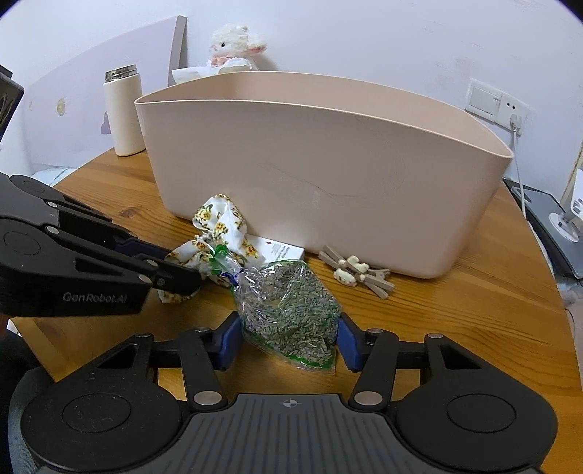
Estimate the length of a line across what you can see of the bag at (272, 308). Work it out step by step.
True size ~ 4.6 cm
Edge pixels: (264, 350), (282, 261)
Size in pixels = sqrt((282 - 264)**2 + (350 - 261)**2) = 91 px
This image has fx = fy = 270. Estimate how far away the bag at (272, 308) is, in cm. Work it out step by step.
Depth = focal length * true size / size in pixels = 270 * 4.6 / 91 = 13.6 cm
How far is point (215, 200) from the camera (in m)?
0.187
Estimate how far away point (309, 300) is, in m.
0.132
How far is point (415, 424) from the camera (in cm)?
4.6
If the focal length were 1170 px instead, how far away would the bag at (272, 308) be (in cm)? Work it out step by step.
Depth = focal length * true size / size in pixels = 1170 * 4.6 / 91 = 59.1 cm
